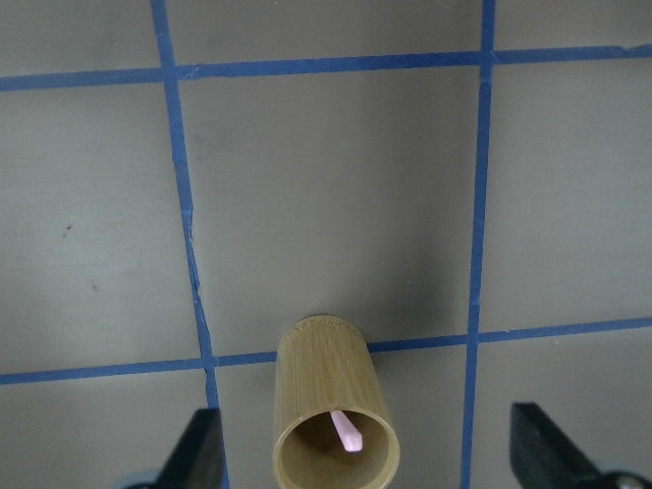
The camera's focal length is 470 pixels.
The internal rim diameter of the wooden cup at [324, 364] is 7.2 centimetres.
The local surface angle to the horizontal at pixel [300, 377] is 90 degrees.
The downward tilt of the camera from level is 72 degrees.
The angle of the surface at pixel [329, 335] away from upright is 0 degrees.
